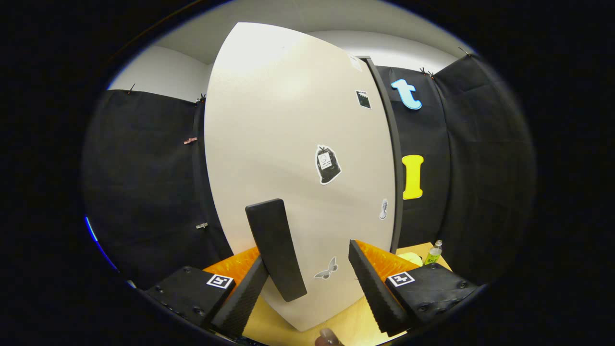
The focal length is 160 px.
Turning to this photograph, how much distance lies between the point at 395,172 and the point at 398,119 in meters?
0.646

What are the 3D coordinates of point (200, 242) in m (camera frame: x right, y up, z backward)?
(-0.758, -0.497, -0.791)

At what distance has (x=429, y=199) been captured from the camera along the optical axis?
30.70 inches

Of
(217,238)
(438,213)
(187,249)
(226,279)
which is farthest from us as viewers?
(217,238)

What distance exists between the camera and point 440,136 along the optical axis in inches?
27.62

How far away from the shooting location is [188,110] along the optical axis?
824 mm

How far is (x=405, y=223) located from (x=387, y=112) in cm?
83.8

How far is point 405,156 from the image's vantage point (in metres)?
0.764

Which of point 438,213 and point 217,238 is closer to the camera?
point 438,213

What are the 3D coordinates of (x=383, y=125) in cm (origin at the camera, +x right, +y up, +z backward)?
(14.4, 12.5, -27.6)

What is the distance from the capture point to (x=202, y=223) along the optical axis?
85.6 cm

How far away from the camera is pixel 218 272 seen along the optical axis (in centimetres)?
7.6

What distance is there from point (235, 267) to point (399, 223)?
1.183ft

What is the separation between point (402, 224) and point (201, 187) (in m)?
1.341

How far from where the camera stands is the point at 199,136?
879mm

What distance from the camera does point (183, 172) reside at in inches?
30.82

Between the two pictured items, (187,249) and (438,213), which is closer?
(187,249)

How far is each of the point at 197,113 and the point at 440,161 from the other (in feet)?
5.742

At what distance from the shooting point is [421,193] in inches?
30.82

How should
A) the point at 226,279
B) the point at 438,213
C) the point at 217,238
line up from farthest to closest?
the point at 217,238 > the point at 438,213 > the point at 226,279

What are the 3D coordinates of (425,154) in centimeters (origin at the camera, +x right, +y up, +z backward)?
(66.7, 16.7, -74.1)

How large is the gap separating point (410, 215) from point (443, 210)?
0.294m

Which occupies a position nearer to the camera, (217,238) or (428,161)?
(428,161)
